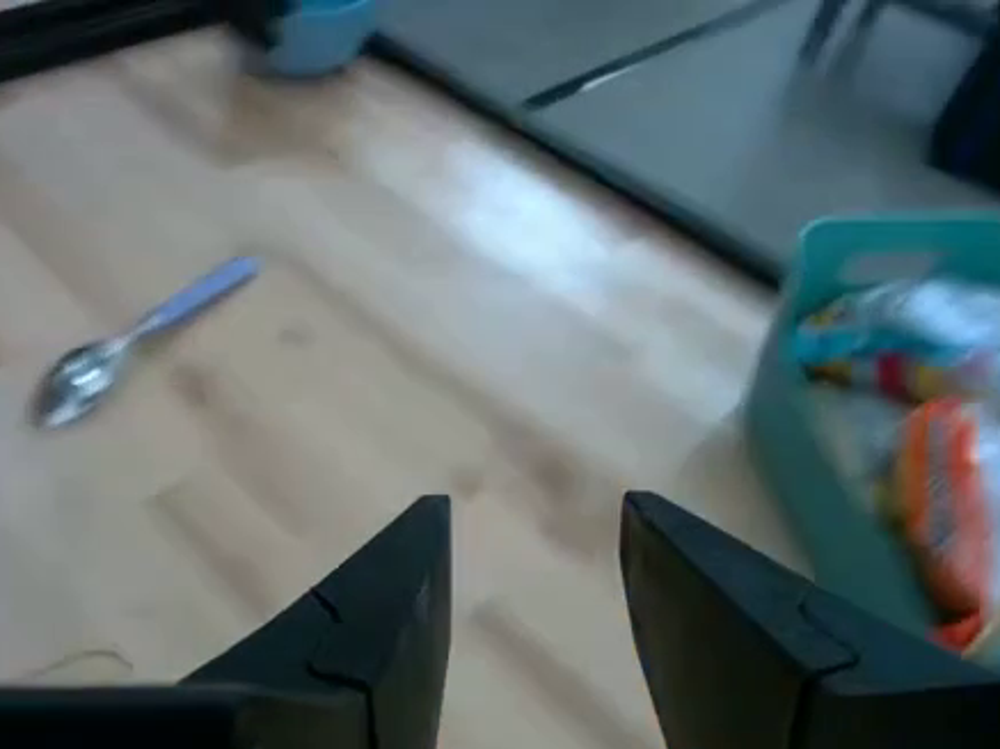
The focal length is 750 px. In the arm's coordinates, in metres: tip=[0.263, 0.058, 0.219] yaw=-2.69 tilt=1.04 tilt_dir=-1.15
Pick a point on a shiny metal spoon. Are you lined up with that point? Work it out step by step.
Shiny metal spoon: at (81, 379)
Spot straight below the gripper: below the picture
Error right in the picture ~ -0.219 m
Error up in the picture ~ 0.215 m
Picture right, in the arm's axes = (cos(yaw), sin(yaw)) = (cos(-2.69), sin(-2.69)) = (-0.900, -0.436)
Picture up, in the arm's axes = (-sin(yaw), cos(yaw)) = (0.436, -0.900)
Move = error right * picture right + error up * picture up = -0.219 * (-0.900, -0.436) + 0.215 * (0.436, -0.900) = (0.291, -0.098) m
Goal = tip + move = (0.263, 0.058) + (0.291, -0.098) = (0.554, -0.040) m
Length of the move = sqrt(0.291**2 + (-0.098)**2) = 0.307 m
Lined up (within 0.02 m)? 0.307 >= 0.02, so no
